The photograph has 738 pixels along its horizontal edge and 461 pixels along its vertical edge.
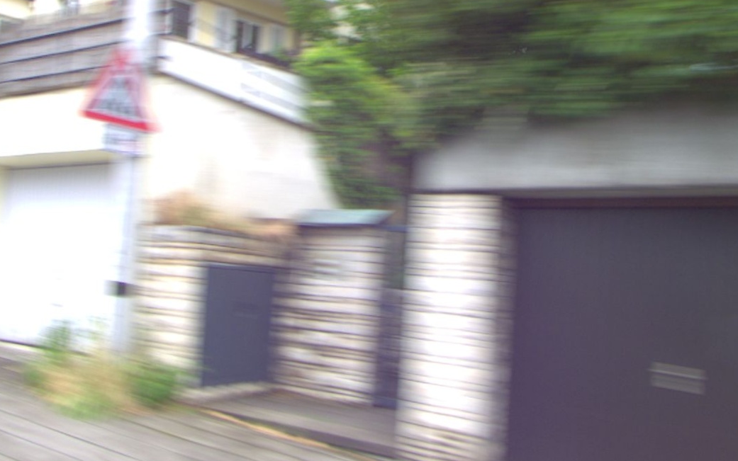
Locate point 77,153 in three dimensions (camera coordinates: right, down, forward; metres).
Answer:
(-3.23, -0.82, 7.63)

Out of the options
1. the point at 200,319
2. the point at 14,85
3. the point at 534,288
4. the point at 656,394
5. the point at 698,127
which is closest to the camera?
the point at 698,127

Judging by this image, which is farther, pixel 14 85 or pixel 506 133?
pixel 14 85

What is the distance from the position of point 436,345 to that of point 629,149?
1.86 meters

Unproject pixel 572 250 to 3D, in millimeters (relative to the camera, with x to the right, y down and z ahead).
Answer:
(1490, 144, 5222)

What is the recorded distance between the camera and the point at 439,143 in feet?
17.5

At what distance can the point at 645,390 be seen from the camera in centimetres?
484

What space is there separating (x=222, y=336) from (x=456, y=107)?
10.6ft

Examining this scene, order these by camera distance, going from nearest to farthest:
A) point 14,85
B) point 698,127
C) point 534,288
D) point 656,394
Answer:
point 698,127 < point 656,394 < point 534,288 < point 14,85

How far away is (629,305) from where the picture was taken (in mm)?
4961

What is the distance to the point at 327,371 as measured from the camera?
288 inches

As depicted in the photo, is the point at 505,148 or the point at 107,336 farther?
the point at 107,336

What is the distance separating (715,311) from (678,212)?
0.68m

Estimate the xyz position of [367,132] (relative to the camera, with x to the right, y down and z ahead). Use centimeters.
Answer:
(-3, -136, 1022)

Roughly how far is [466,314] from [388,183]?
20.3 ft

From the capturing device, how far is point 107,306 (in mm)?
6937

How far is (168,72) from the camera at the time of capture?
6.85 metres

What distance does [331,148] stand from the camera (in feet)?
31.4

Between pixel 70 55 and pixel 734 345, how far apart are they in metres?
7.28

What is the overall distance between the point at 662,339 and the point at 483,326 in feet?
3.93

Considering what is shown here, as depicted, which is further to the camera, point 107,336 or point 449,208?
point 107,336

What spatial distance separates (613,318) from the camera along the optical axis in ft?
16.4

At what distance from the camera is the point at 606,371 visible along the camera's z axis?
16.4ft
